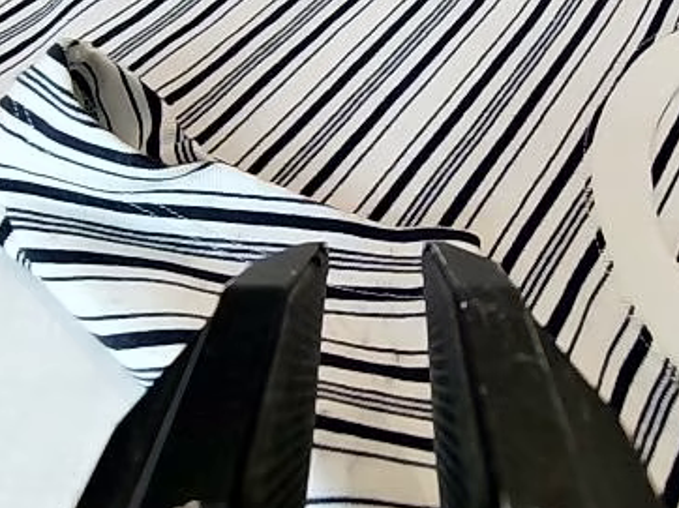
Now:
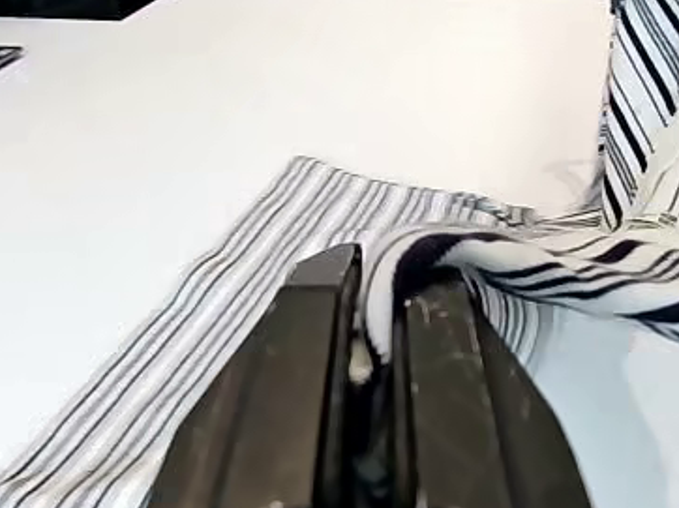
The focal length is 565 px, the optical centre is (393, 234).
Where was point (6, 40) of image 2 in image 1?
out of view
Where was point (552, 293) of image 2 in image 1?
moved
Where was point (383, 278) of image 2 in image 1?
moved
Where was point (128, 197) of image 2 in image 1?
out of view
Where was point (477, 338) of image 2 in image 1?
on the gripper
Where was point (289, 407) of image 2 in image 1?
on the gripper
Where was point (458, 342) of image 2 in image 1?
on the gripper
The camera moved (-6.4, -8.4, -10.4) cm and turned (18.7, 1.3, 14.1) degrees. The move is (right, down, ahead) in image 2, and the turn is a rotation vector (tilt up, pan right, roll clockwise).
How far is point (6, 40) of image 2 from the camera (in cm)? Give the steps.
In image 1: out of view, so can't triangulate
Depth by eye: about 76.7 cm
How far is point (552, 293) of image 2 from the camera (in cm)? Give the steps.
In image 1: it moved, so can't triangulate
Depth by eye: about 8.9 cm
